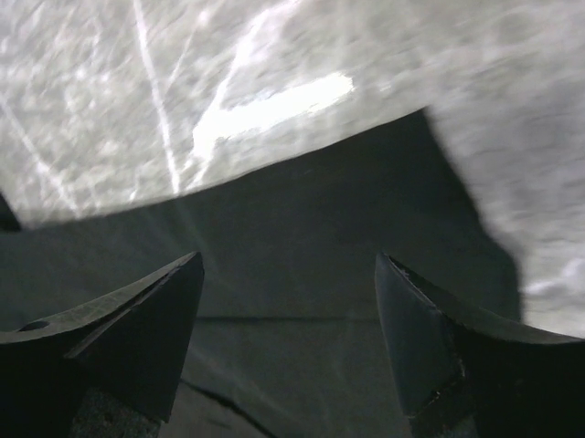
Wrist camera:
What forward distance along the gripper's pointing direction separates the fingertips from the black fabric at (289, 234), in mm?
In the pointing direction, the distance still to close between the jaws and the black fabric at (289, 234) is 49 millimetres.
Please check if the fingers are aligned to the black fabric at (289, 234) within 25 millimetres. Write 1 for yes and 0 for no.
0
